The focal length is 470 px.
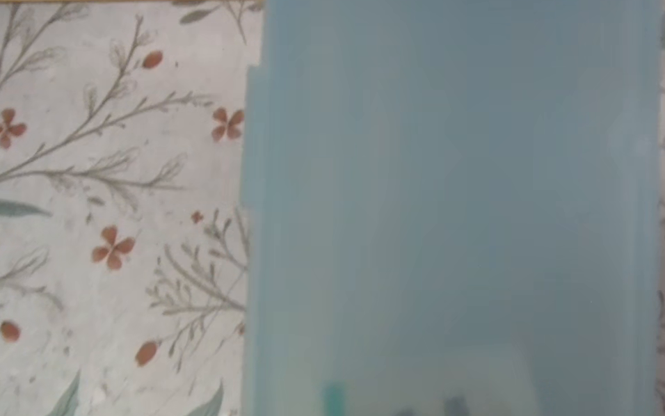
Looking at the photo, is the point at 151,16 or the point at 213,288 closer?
the point at 213,288

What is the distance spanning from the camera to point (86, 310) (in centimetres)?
17.7

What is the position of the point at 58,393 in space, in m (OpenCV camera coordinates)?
(-0.088, 0.058, 0.171)

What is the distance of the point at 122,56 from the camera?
20.4 centimetres

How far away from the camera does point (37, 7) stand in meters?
0.221

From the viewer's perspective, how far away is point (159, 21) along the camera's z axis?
0.203m

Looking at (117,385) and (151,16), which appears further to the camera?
(151,16)

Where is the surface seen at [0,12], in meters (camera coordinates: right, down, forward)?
(-0.123, -0.067, 0.225)

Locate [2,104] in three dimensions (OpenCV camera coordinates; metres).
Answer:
(-0.118, -0.033, 0.213)

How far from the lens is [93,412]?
0.543ft

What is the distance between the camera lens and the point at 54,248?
0.616 feet

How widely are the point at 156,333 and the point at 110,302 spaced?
0.020m

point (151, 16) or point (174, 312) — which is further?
point (151, 16)

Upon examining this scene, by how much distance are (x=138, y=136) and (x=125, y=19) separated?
46 mm

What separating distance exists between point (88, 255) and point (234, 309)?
0.057 meters

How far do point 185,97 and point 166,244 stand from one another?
51mm

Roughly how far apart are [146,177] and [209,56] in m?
0.047

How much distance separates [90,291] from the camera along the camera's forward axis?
17.9cm

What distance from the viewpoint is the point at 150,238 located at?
0.584ft

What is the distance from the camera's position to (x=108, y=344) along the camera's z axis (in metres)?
0.171
